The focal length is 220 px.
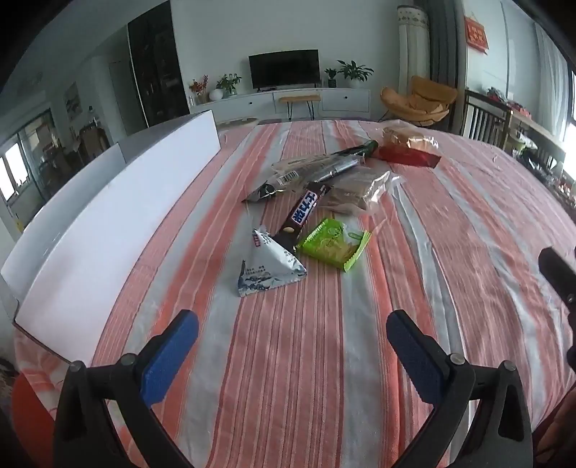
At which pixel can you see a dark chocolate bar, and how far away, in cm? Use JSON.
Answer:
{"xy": [304, 210], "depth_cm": 22.1}

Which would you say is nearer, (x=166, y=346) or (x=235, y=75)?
(x=166, y=346)

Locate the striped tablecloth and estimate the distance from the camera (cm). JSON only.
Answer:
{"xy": [288, 360], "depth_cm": 14.5}

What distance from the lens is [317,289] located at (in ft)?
0.610

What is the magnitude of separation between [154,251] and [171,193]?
0.109m

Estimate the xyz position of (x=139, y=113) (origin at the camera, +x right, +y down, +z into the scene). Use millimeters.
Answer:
(-2736, -2418, 2754)

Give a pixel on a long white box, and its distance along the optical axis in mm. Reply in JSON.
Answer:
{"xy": [108, 230], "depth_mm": 181}

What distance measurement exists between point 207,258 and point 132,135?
0.429 meters

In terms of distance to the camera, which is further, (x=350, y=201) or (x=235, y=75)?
(x=235, y=75)

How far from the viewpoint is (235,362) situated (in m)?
0.145

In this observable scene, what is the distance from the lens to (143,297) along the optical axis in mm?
191

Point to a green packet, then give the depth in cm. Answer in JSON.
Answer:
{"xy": [333, 243], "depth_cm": 20.8}

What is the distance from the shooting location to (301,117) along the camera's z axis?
246.0cm

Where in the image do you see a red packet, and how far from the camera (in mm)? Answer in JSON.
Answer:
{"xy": [407, 154], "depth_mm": 299}

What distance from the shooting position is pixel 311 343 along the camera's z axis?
0.152 meters

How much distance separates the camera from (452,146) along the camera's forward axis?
16.75 inches

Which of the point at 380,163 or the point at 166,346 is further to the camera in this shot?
the point at 380,163

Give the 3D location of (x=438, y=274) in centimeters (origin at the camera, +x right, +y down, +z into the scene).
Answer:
(14.2, 2.6, 17.8)

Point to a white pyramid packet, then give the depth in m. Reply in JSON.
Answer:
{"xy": [268, 268], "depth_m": 0.181}

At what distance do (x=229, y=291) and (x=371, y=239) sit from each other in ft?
0.490

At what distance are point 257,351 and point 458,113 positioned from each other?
281.8cm

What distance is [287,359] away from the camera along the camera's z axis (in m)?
0.145

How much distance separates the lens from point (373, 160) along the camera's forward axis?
0.352 meters
